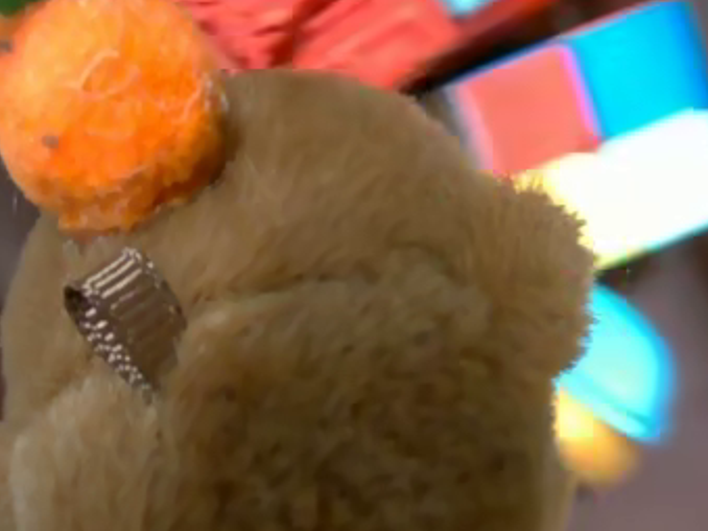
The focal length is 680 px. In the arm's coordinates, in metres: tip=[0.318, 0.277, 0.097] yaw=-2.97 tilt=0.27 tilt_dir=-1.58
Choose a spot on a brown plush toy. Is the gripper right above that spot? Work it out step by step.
Brown plush toy: at (316, 391)
Going straight down, the gripper lands at: (275, 373)
Gap right in the picture ≈ 0.001 m
Gap up in the picture ≈ 0.025 m (measured in the arm's xy plane; from this camera angle, the point appears below the landing spot)
Picture right, in the arm's axes = (cos(yaw), sin(yaw)) = (cos(-2.97), sin(-2.97)) = (-0.985, -0.171)
Picture up, in the arm's axes = (-sin(yaw), cos(yaw)) = (0.171, -0.985)
Move = gap right · picture right + gap up · picture up = 0.001 · (-0.985, -0.171) + 0.025 · (0.171, -0.985) = (0.003, -0.025) m
New position = tip + move = (0.318, 0.277) + (0.003, -0.025) = (0.321, 0.252) m
Length of the move = √(0.003² + (-0.025)²) = 0.025 m
Lined up (within 0.02 m)? 0.025 ≥ 0.02, so no
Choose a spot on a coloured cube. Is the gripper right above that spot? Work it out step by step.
Coloured cube: at (608, 120)
Going straight down, the gripper lands at: (275, 373)
Gap right in the picture ≈ 0.072 m
Gap up in the picture ≈ 0.052 m
Picture right, in the arm's axes = (cos(yaw), sin(yaw)) = (cos(-2.97), sin(-2.97)) = (-0.985, -0.171)
Picture up, in the arm's axes = (-sin(yaw), cos(yaw)) = (0.171, -0.985)
Move = gap right · picture right + gap up · picture up = 0.072 · (-0.985, -0.171) + 0.052 · (0.171, -0.985) = (-0.062, -0.064) m
New position = tip + move = (0.318, 0.277) + (-0.062, -0.064) = (0.256, 0.213) m
Length of the move = √((-0.062)² + (-0.064)²) = 0.089 m
Lined up (within 0.02 m)? 0.089 ≥ 0.02, so no
